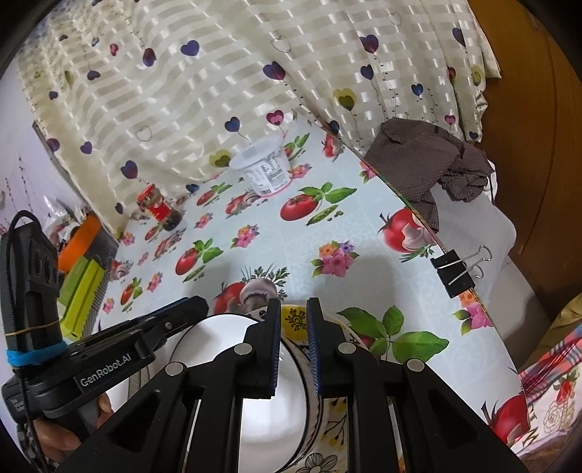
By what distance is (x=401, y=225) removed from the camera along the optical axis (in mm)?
255

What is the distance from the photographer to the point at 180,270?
41.5cm

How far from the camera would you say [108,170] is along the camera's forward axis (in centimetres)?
54.8

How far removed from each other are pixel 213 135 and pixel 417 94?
2.246 feet

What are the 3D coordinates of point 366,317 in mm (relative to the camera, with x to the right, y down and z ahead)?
(76, 69, 206)

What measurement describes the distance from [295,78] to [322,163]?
0.264 m

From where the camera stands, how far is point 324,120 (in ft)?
1.755

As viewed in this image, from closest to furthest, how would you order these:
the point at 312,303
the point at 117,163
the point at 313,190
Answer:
the point at 312,303
the point at 313,190
the point at 117,163

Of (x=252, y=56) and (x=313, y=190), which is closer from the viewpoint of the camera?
(x=313, y=190)

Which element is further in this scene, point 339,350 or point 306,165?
point 306,165

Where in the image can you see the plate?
(298,317)

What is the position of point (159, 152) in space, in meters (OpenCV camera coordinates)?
(-0.397, -0.286, 0.552)

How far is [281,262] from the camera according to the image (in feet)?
1.001

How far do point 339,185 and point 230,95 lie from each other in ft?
1.368

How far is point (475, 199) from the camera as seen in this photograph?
43.3cm

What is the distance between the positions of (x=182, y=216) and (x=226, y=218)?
9.04 inches

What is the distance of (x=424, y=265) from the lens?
210 mm

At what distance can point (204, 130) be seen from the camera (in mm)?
553
